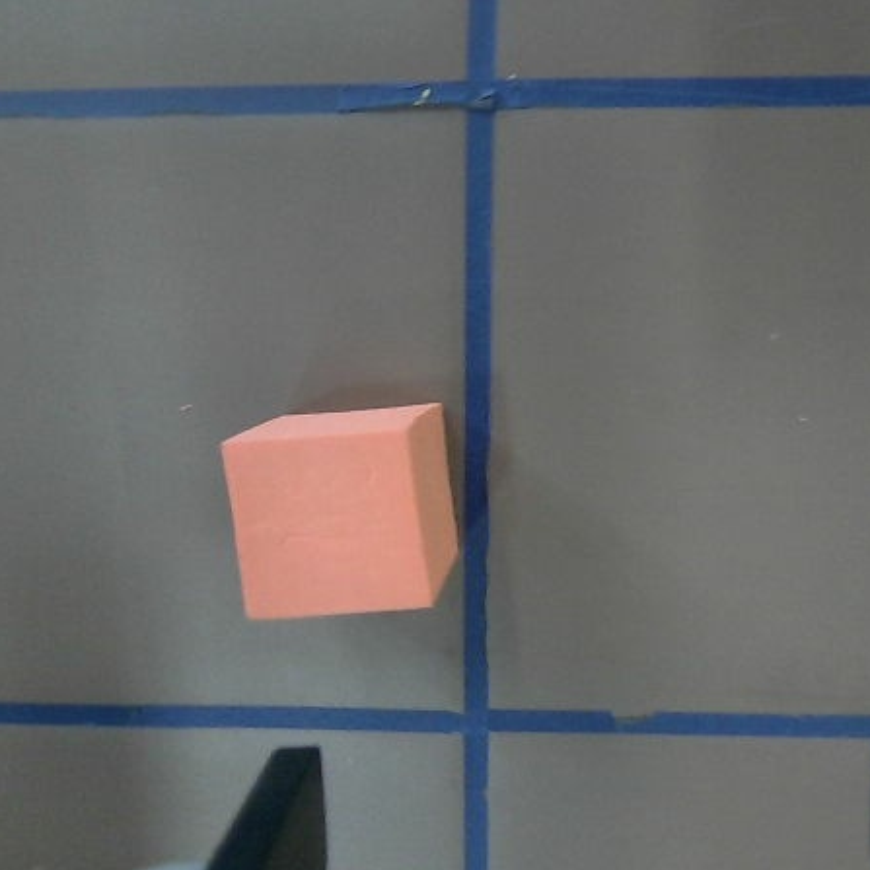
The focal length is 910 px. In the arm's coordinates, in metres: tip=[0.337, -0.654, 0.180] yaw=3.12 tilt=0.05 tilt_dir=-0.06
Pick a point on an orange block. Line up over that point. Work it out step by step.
Orange block: at (341, 497)
Going straight down, the gripper lands at: (581, 531)
Error right in the picture ≈ -0.076 m
Error up in the picture ≈ 0.025 m
Picture right, in the arm's axes = (cos(yaw), sin(yaw)) = (cos(3.12), sin(3.12)) = (-1.000, 0.022)
Picture up, in the arm's axes = (-sin(yaw), cos(yaw)) = (-0.022, -1.000)
Move = error right * picture right + error up * picture up = -0.076 * (-1.000, 0.022) + 0.025 * (-0.022, -1.000) = (0.075, -0.027) m
New position = tip + move = (0.337, -0.654) + (0.075, -0.027) = (0.412, -0.681) m
Length of the move = sqrt(0.075^2 + (-0.027)^2) = 0.080 m
Lined up before the move (within 0.02 m)? 0.080 >= 0.02, so no
